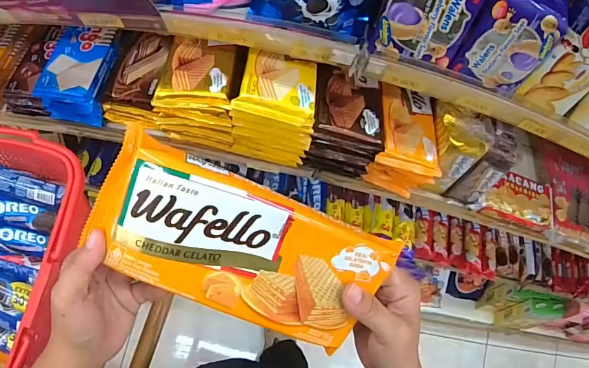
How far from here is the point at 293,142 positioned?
539 millimetres

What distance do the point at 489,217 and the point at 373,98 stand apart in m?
0.284

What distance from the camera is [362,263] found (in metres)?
0.282

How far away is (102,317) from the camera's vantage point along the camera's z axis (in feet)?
0.855

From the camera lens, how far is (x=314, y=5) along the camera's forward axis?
1.246 ft

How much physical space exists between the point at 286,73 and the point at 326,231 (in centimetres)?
27.5

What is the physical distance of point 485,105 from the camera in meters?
0.451

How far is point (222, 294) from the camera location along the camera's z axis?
10.54 inches

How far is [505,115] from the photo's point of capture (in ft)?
1.502

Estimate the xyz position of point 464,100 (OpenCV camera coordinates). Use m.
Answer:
(0.199, -0.094, 0.450)

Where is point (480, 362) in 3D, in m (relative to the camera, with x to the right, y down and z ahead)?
(0.644, 0.534, 1.199)

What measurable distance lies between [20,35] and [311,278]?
66.3 centimetres

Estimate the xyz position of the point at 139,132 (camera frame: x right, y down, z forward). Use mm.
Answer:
(-89, -31, 235)

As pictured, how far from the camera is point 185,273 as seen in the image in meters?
0.257

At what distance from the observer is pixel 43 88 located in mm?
496
